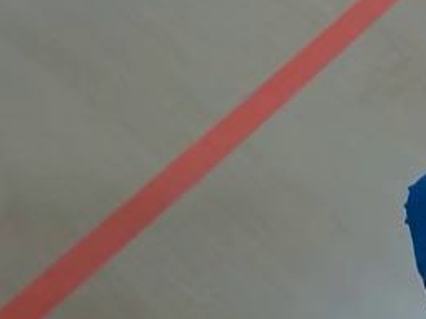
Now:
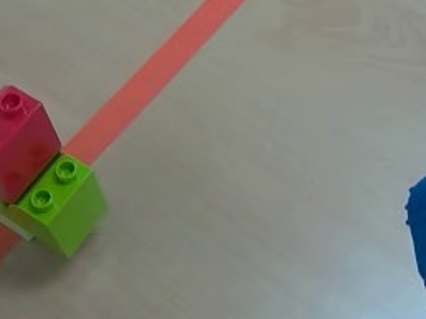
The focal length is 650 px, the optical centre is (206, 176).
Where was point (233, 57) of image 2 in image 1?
[314, 115]
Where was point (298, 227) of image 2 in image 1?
[366, 290]
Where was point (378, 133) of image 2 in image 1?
out of view
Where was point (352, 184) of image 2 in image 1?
hidden
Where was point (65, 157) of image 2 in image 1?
moved
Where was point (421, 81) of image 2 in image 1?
out of view
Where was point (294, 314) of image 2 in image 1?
out of view
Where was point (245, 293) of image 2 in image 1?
out of view
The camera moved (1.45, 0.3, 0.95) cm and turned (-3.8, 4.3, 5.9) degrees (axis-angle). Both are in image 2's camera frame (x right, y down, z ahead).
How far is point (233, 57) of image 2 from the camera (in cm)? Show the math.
Same point in image 1: (314, 115)
Lens distortion: small
Corrected for the turn = (314, 115) rotated by (3.8, -4.3, -5.9) degrees = (256, 64)
Parallax in x = 256 - 233 = 23 px
Pixels from centre = 256 - 206 = 50 px
Depth = (focal length * move right - pixels from centre * move ahead) / parallax = (650 * 1.45 - 50 * 0.95) / 23 = (942.5 - 47.5) / 23 = 895 / 23 = 38.9 cm
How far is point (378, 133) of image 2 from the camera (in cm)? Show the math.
Same point in image 1: out of view, so can't triangulate
Depth ≈ 35.5 cm
